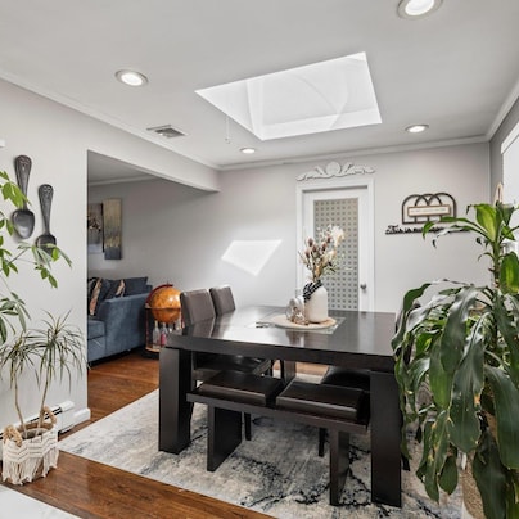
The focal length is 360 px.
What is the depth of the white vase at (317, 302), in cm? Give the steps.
Edge pixels: (320, 286), (321, 323)
Physical size ~ 26.2 cm
Apparent size = sqrt((321 - 320)**2 + (323 - 286)**2) = 37 px
Distance from the camera = focal length * physical size / apparent size = 360 * 26.2 / 37 = 254.9 cm
